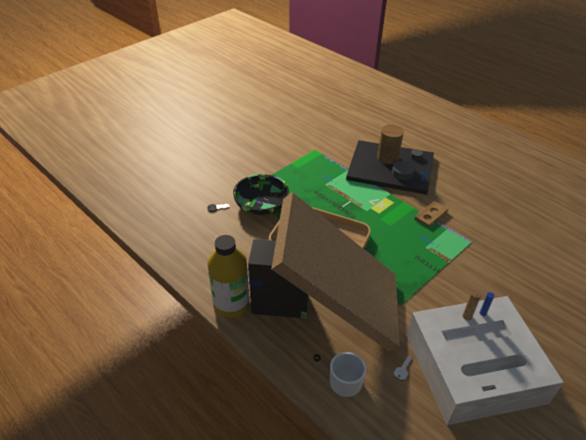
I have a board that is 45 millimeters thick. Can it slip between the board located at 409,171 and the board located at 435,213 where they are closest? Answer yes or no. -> No
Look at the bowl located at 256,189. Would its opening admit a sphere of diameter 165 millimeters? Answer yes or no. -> No
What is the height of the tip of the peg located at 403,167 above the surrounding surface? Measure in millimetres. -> 16 millimeters
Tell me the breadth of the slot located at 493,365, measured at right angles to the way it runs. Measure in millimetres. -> 18 millimeters
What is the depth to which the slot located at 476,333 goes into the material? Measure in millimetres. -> 6 millimeters
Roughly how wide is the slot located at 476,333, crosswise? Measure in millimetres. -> 28 millimeters
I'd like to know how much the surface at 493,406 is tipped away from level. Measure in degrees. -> 90°
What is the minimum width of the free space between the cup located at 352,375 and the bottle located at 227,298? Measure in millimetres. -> 171 millimeters
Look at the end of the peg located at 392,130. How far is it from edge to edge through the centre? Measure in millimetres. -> 45 millimeters
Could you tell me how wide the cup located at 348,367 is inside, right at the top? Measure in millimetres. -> 44 millimeters
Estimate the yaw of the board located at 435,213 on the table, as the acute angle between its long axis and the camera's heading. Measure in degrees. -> 45°
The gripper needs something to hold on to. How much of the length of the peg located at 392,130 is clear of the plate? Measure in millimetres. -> 68 millimeters
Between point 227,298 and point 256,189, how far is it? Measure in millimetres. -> 315 millimeters
